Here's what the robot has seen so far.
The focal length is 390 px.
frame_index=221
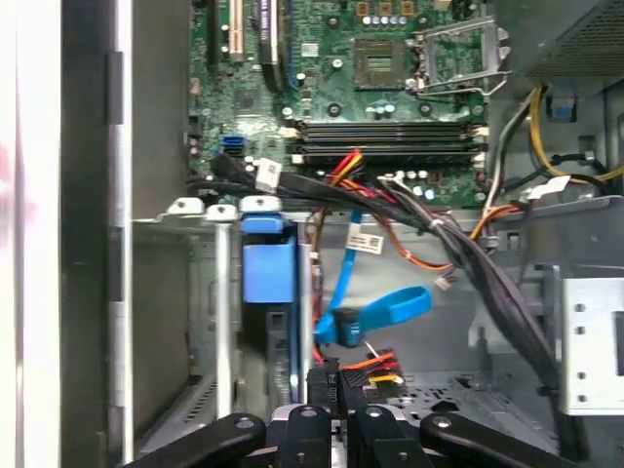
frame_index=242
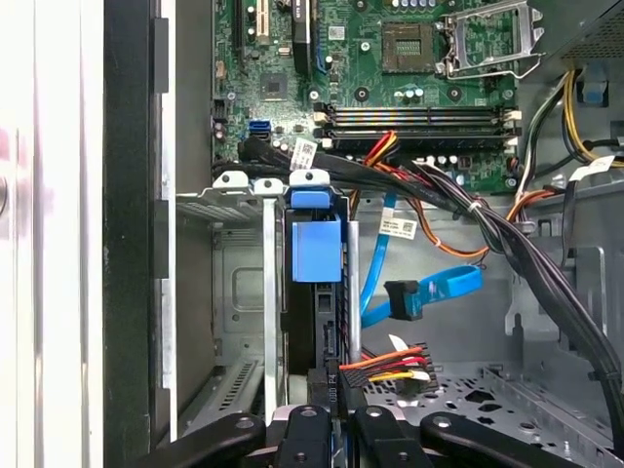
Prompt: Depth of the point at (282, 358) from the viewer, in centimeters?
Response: 17.1

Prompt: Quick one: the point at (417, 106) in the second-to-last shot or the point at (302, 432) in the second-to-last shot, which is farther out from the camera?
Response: point at (417, 106) in the second-to-last shot

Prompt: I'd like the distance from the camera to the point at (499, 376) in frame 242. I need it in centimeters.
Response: 30.2

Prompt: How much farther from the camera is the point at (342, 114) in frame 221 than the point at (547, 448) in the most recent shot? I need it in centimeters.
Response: 11.9

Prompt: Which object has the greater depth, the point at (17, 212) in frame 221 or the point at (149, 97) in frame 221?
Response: point at (149, 97) in frame 221

